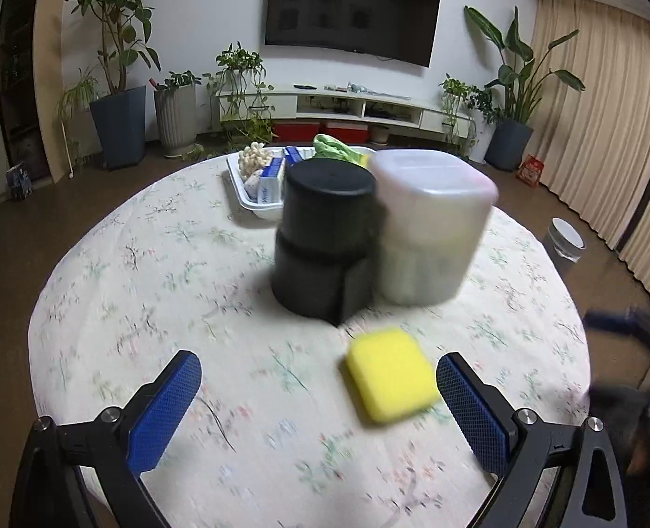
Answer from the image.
### Where along the depth axis is the surface at (142, 171), counting from the camera, in cm? Number only.
149.3

### Compute the depth of the surface at (479, 418) in camera coordinates. In cm, please. Number only.
7.2

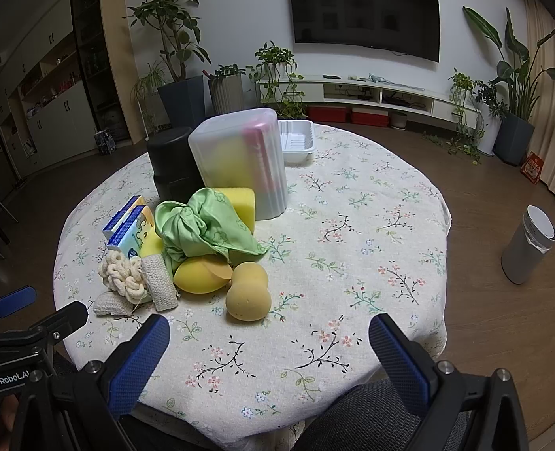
### Where along the depth axis is the surface at (176, 101), counting from the camera, in cm? Number only.
178.6

### Compute the depth of the surface at (460, 211) in camera coordinates. In cm, please. Number only.
104.2

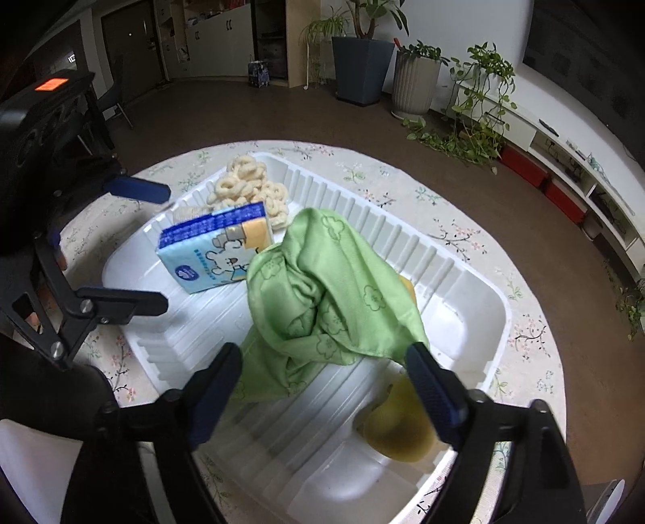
### Where along the depth axis is the surface at (435, 148), counting from the camera, in cm? Number only.
115.4

### Compute the depth of the surface at (296, 188) in camera coordinates. In cm, please. Number only.
21.6

